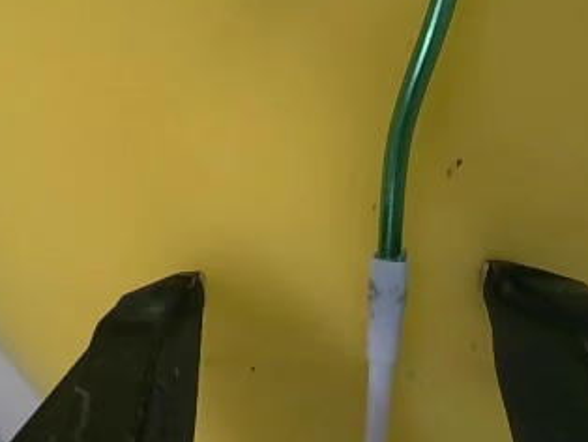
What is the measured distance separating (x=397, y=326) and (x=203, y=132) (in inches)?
1.47

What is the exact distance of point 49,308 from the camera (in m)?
0.110

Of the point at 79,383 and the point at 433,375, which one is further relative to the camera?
the point at 433,375

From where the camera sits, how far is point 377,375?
9.9cm

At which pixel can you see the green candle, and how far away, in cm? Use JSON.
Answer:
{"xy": [420, 66], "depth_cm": 9.0}

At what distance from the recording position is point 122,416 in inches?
2.63

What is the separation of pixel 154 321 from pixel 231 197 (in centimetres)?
2.6

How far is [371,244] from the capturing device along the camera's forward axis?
0.099 m

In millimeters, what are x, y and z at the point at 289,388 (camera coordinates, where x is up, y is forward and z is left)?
(-23, 102, 1)

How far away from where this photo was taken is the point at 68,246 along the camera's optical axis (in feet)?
0.354

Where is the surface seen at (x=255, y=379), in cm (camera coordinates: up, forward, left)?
(-2.2, 10.3, 0.5)

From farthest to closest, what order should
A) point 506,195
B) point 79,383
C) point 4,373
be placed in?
point 4,373
point 506,195
point 79,383

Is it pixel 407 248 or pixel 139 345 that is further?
pixel 407 248

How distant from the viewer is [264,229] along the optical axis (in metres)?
0.100

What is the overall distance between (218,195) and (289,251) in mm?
13

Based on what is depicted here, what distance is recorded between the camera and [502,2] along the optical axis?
0.090 metres

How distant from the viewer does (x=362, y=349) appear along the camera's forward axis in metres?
0.101

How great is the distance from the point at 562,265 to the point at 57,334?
0.074 m
